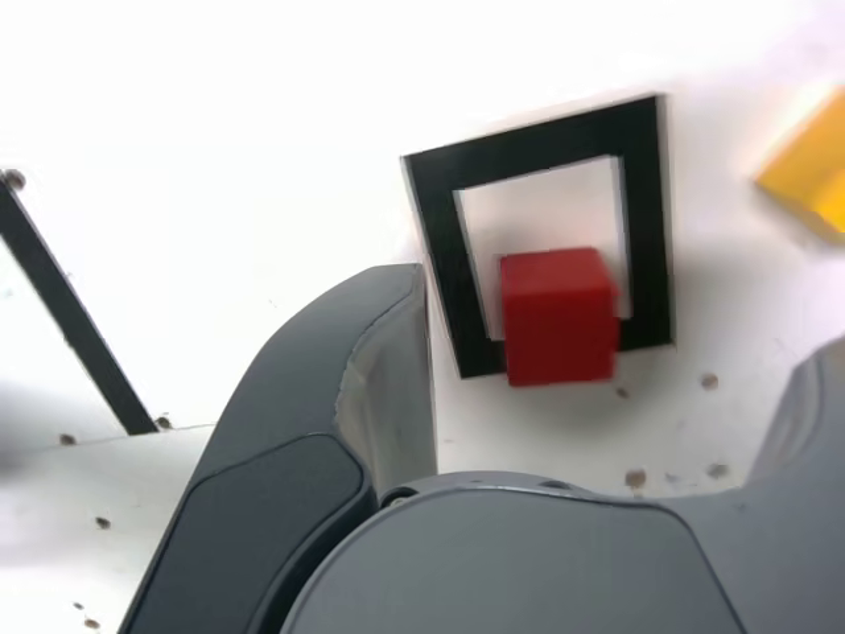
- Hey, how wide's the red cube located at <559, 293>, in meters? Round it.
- ~0.04 meters
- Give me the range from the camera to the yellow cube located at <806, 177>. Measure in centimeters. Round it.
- ~17 centimeters
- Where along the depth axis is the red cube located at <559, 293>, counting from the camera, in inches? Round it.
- ~7 inches
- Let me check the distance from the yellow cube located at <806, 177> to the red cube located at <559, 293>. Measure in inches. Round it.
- ~4 inches
